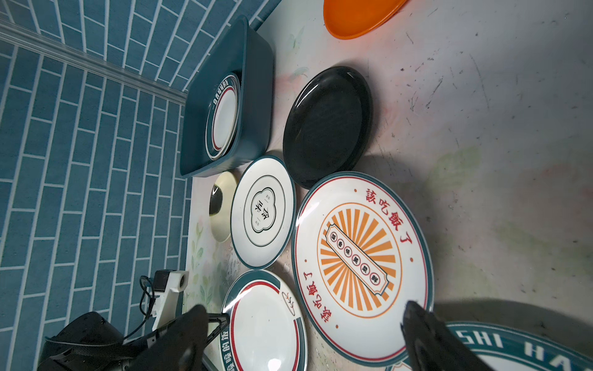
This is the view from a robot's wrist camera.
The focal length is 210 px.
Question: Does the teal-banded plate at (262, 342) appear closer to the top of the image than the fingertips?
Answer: No.

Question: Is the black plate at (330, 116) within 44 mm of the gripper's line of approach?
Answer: No

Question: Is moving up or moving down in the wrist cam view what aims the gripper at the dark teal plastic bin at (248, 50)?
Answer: Direction: up.

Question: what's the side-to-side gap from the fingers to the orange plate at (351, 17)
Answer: For the orange plate at (351, 17): 69 mm to the right.

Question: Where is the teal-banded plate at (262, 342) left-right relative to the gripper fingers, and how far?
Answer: About 61 mm to the left, I think.

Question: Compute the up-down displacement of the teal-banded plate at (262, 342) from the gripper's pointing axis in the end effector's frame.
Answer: 267 mm down in the wrist view.

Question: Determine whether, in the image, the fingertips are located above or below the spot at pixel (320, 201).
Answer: In the image, the fingertips are below the spot at pixel (320, 201).

